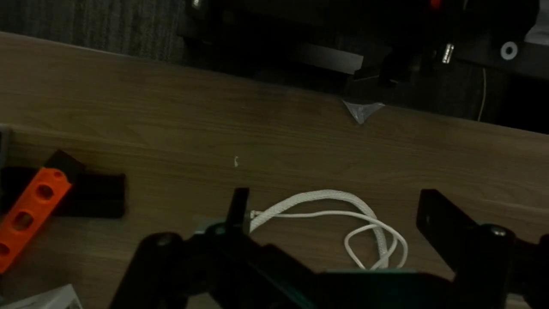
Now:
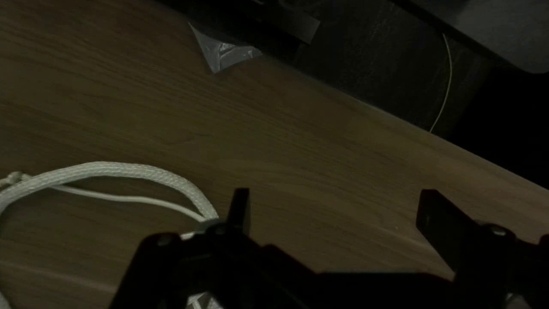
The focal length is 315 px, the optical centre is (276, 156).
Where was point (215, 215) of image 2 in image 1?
[373, 213]
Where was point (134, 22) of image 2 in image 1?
[309, 107]
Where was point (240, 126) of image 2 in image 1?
[378, 152]
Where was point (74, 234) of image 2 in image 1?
[288, 244]
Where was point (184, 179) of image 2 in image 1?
[350, 193]
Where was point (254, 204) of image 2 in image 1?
[395, 201]
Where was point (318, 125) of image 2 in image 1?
[427, 139]
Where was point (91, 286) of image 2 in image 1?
hidden
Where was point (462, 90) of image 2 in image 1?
[496, 77]
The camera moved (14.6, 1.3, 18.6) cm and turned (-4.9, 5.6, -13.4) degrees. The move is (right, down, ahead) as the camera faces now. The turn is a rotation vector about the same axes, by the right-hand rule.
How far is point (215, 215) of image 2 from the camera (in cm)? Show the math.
Same point in image 1: (373, 213)
Lens distortion: small
Corrected for the turn = (373, 213) rotated by (4.9, -5.6, 13.4) degrees = (327, 201)
Disparity in x = 327 - 215 = 112 px
Pixels from centre = 327 - 276 = 51 px
Depth = (focal length * move right - pixels from centre * move ahead) / disparity = (315 * 14.6 - 51 * 18.6) / 112 = (4599 - 948.6) / 112 = 3650.4 / 112 = 32.6 cm
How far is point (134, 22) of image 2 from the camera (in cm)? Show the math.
Same point in image 1: (309, 107)
Lens distortion: small
Corrected for the turn = (309, 107) rotated by (4.9, -5.6, 13.4) degrees = (292, 85)
Disparity in x = 292 - 134 = 158 px
Pixels from centre = 292 - 276 = 16 px
Depth = (focal length * move right - pixels from centre * move ahead) / disparity = (315 * 14.6 - 16 * 18.6) / 158 = (4599 - 297.6) / 158 = 4301.4 / 158 = 27.2 cm
